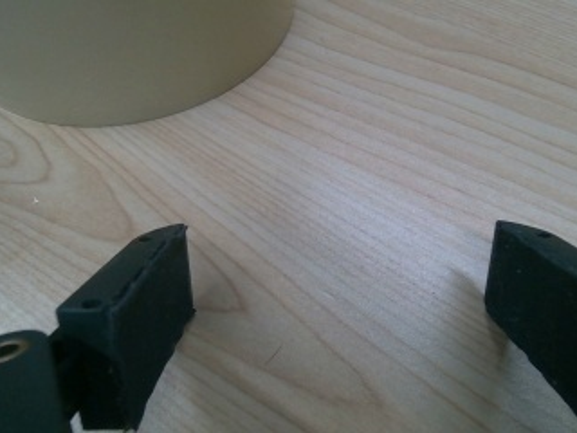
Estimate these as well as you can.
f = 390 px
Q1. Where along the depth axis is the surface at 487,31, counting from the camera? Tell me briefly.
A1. About 152 mm.

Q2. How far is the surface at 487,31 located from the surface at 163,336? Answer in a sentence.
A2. I get 162 mm.

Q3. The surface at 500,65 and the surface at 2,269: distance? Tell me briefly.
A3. Estimated: 176 mm.

